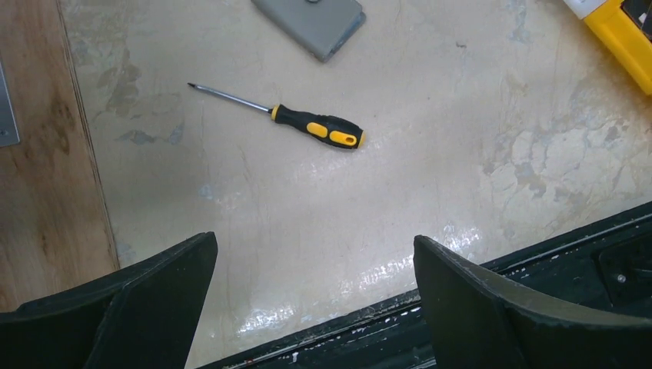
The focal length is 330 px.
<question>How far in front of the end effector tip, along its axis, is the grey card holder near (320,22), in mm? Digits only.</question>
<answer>292</answer>
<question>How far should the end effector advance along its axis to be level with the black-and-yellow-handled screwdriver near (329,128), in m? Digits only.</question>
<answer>0.197</answer>
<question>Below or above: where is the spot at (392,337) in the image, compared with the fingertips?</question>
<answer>below</answer>
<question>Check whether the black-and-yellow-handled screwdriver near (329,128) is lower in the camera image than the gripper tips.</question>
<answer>no</answer>
